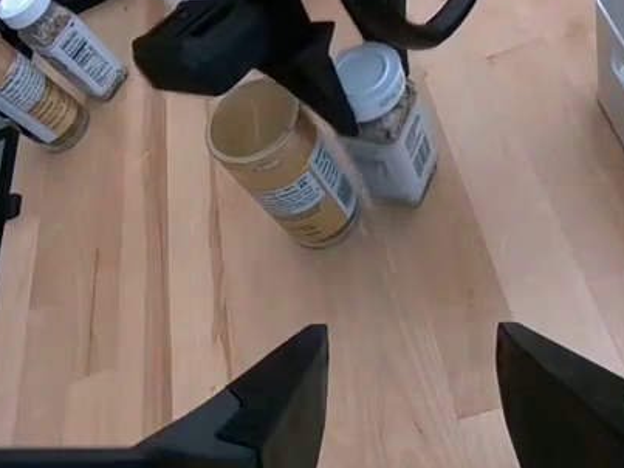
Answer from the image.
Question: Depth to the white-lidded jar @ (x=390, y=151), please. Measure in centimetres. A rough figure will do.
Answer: 29 centimetres.

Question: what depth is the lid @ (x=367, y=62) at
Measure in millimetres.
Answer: Around 267 millimetres.

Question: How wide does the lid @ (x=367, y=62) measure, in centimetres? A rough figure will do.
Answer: 3 centimetres wide.

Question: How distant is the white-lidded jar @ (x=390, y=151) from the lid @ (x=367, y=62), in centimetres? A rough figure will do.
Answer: Approximately 5 centimetres.

